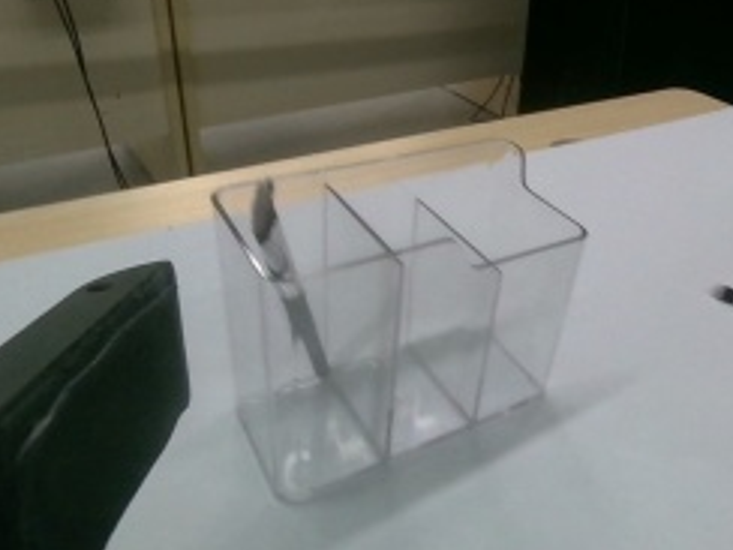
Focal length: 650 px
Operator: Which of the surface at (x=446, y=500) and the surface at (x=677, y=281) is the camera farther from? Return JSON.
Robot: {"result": "surface at (x=677, y=281)"}
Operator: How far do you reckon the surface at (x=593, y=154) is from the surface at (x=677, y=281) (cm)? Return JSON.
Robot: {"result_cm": 16.7}
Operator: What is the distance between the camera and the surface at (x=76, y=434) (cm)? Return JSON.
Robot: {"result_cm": 6.6}
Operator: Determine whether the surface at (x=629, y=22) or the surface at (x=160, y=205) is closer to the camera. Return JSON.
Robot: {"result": "surface at (x=160, y=205)"}
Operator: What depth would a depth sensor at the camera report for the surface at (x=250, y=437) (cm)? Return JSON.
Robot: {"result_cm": 26.2}
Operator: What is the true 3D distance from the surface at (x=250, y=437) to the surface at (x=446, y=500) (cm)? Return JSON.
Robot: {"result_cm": 7.9}
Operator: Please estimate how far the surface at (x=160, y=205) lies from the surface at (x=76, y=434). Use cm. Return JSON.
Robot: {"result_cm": 41.5}
